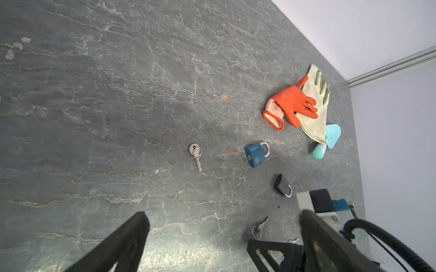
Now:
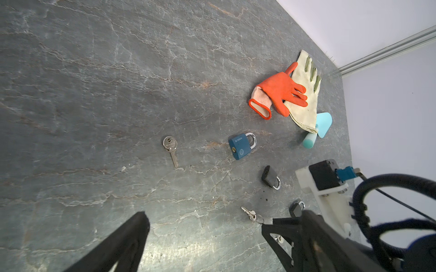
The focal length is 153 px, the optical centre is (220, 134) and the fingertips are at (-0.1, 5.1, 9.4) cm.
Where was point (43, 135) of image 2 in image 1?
[95, 140]
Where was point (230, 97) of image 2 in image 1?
[246, 108]
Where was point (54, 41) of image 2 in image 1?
[106, 61]
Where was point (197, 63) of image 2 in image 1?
[218, 77]
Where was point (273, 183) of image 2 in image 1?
[285, 191]
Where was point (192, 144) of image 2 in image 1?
[213, 151]
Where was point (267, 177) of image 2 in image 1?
[279, 185]
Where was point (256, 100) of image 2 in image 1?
[270, 112]
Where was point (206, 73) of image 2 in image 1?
[226, 87]
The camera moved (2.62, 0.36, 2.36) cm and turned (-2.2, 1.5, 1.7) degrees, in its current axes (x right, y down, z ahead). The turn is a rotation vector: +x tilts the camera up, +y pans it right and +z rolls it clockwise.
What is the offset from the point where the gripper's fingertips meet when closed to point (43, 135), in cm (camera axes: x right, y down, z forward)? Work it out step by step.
Same point in image 1: (95, 140)
Lens distortion: small
Corrected for the turn = (95, 140) rotated by (2.2, -1.5, -1.7) degrees = (88, 138)
Disparity in x = 88 - 43 = 45 px
Pixels from centre = 88 - 220 = -132 px
Depth = (focal length * move right - pixels from centre * move ahead) / disparity = (153 * 2.62 - (-132) * 2.36) / 45 = (400.86 - (-311.52)) / 45 = 712.38 / 45 = 15.8 cm
Right of the camera = (x - centre x) * depth / focal length = (43 - 220) * 15.8 / 153 = -18.3 cm
Down from the camera = (y - centre y) * depth / focal length = (135 - 134) * 15.8 / 153 = 0.1 cm
Offset = (right, down, depth) - fingertips = (-18.3, 0.1, 15.8) - (-0.1, 5.1, 9.4) = (-18.2, -5.0, 6.4) cm
Between the fingers? no
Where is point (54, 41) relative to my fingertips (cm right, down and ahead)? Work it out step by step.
Same point in image 1: (106, 61)
Lens distortion: small
Corrected for the turn = (106, 61) rotated by (2.2, -1.5, -1.7) degrees = (95, 56)
Disparity in x = 95 - 54 = 41 px
Pixels from centre = 95 - 220 = -125 px
Depth = (focal length * move right - pixels from centre * move ahead) / disparity = (153 * 2.62 - (-125) * 2.36) / 41 = (400.86 - (-295)) / 41 = 695.86 / 41 = 17.0 cm
Right of the camera: about -18.5 cm
Down from the camera: about -9.6 cm
Offset = (right, down, depth) - fingertips = (-18.5, -9.6, 17.0) - (-0.1, 5.1, 9.4) = (-18.4, -14.7, 7.6) cm
Between the fingers? no
